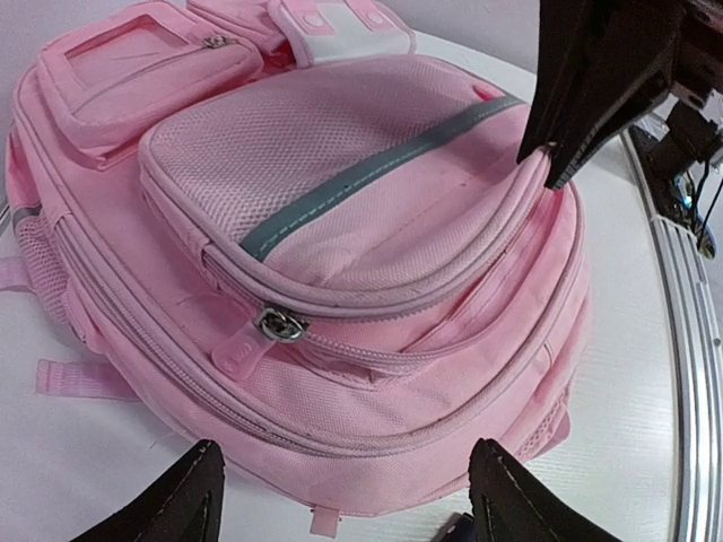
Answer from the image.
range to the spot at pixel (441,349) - 13.9cm.
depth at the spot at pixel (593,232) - 38.2cm.
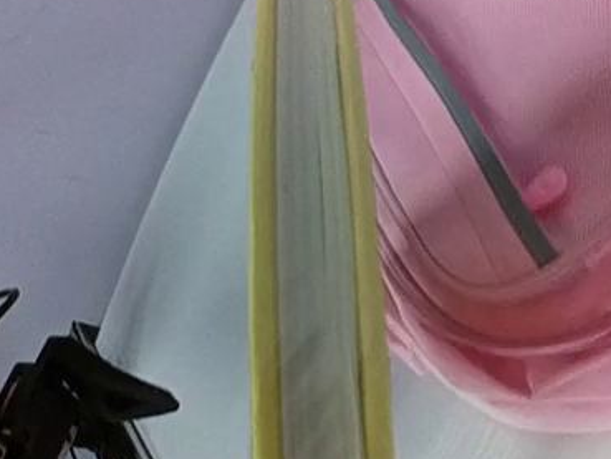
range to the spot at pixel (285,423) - 6.0cm.
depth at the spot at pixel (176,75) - 80.3cm.
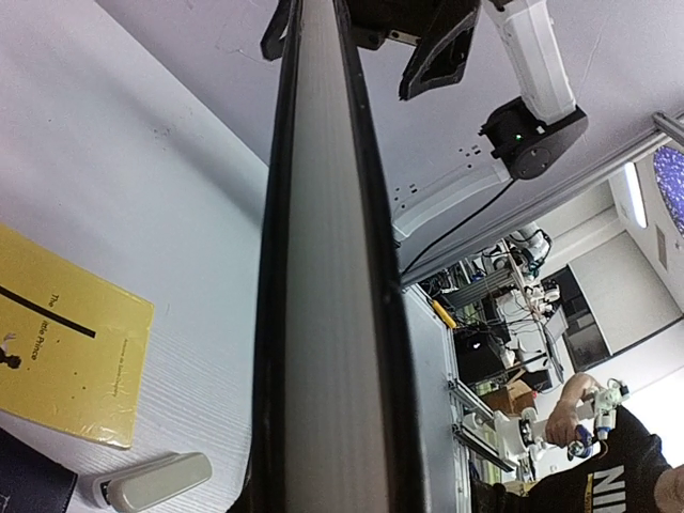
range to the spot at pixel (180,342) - 35.5cm.
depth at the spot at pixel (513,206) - 71.8cm.
